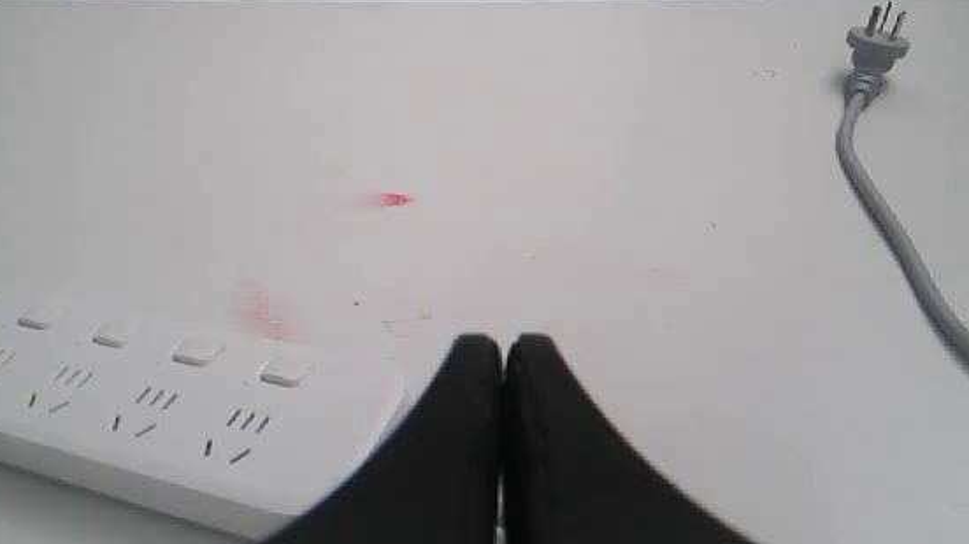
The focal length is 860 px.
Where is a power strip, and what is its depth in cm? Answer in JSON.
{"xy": [143, 420], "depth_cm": 32.1}
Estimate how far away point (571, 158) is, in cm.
49.6
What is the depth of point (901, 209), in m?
0.427
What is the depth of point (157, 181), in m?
0.520
